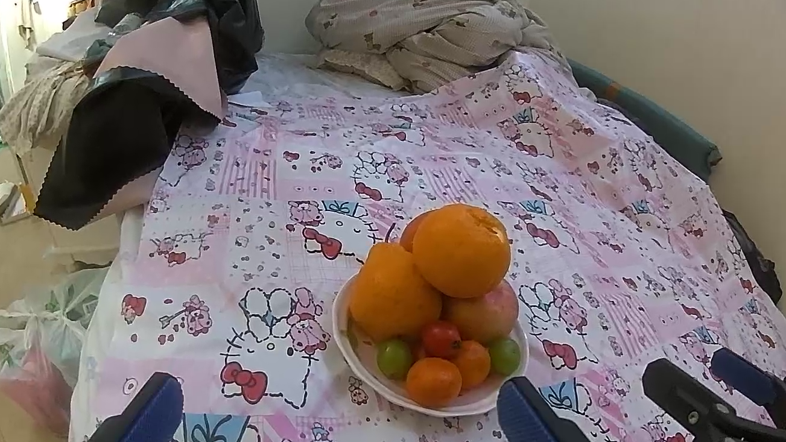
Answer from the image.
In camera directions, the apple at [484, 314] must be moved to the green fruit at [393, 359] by 8 cm left, 4 cm down and 0 cm back.
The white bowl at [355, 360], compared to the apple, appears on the left side in the image.
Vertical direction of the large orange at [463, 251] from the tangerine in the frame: up
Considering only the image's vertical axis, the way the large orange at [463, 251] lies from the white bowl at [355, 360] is up.
